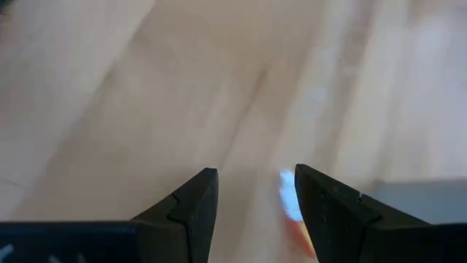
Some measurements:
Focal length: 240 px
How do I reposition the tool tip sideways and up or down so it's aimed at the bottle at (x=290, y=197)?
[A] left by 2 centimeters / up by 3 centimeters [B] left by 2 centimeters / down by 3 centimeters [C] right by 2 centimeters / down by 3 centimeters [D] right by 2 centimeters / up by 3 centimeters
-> [C] right by 2 centimeters / down by 3 centimeters
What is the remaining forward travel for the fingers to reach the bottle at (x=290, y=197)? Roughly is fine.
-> 2 centimeters
